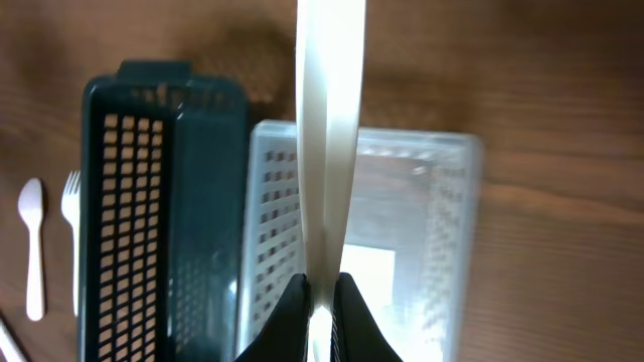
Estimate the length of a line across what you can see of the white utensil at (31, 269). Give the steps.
Real span ≈ 15.9 cm
Opposite edges: (30, 180), (33, 320)
Span in pixels = sqrt((33 - 30)^2 + (320 - 180)^2) = 140 px
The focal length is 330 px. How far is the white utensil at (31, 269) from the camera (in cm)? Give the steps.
Distance = focal length * real span / span in pixels = 330 * 15.9 / 140 = 37.5 cm
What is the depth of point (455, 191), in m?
0.250
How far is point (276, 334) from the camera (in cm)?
6.2
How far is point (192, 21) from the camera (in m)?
0.295
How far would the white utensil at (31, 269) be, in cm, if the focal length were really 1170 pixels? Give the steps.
Distance = focal length * real span / span in pixels = 1170 * 15.9 / 140 = 132.9 cm
